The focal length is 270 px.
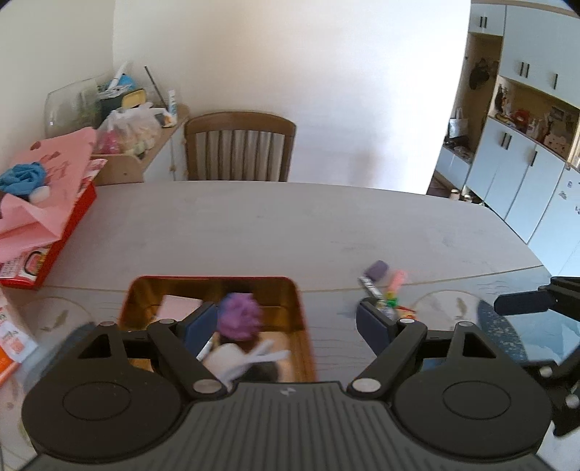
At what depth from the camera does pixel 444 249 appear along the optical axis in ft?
1.54

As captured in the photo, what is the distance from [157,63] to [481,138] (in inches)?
107.04

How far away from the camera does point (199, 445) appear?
1.49 inches

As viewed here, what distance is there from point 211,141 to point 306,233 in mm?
792

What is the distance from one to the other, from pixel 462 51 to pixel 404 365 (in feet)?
5.09

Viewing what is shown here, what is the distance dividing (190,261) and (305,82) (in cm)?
95.8

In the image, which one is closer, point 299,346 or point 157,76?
point 299,346

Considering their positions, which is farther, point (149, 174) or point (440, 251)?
point (149, 174)

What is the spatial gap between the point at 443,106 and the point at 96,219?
150.6cm

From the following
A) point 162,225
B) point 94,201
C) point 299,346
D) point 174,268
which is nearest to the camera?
point 299,346

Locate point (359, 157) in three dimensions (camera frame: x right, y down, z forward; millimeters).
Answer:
(354, -411, 1258)

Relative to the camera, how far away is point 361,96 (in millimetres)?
1058

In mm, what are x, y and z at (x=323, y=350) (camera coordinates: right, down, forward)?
(42, 124, 291)

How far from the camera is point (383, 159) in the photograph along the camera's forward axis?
1.28m

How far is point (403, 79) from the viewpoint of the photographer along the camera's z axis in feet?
3.33

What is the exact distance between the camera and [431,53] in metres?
0.92

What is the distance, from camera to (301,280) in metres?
0.37

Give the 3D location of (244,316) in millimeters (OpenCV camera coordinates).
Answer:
(-42, 73, 258)

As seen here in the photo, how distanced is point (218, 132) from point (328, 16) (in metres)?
0.69

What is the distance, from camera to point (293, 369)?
26.4 centimetres

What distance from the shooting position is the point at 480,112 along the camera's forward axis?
2207 mm

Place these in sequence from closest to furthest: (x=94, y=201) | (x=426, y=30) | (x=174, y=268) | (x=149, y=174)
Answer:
(x=174, y=268), (x=94, y=201), (x=149, y=174), (x=426, y=30)

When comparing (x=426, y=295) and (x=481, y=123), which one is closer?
(x=426, y=295)
